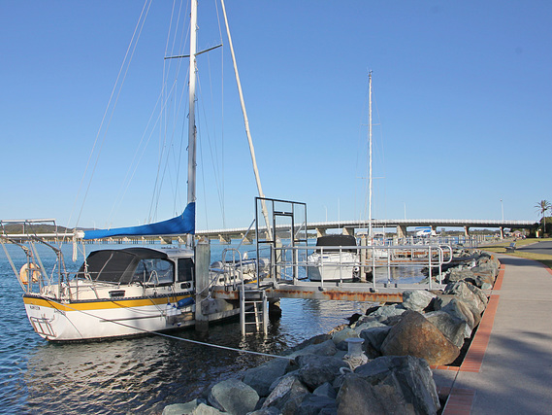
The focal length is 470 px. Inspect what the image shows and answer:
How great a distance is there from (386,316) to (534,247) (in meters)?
44.8

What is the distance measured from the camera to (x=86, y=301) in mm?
14452

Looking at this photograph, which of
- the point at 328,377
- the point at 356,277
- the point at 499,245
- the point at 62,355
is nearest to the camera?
the point at 328,377

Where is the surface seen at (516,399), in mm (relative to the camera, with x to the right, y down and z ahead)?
(2746, 2195, 5342)

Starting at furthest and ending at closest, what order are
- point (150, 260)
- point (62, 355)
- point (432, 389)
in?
point (150, 260) > point (62, 355) > point (432, 389)

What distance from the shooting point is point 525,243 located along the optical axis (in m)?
63.4

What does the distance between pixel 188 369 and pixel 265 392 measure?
16.1 feet

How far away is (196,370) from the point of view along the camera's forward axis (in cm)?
1218

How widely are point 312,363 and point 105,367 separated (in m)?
7.70

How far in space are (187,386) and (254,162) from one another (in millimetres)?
14916

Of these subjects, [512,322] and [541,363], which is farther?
[512,322]

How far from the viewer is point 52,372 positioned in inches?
485

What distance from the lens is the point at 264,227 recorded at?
1723cm

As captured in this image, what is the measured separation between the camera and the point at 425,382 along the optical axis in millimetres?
5238

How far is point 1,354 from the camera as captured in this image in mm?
14488

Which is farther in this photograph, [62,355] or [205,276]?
[205,276]

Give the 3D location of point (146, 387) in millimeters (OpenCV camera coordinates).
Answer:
(-3083, 4258, 11009)

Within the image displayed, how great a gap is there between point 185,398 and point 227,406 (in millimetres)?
3138

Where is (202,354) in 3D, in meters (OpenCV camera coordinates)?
(-2.20, 4.36, 13.84)

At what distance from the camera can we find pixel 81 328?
14.5 meters

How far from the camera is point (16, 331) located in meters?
17.7

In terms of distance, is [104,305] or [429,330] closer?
[429,330]

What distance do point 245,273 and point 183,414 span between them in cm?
1293
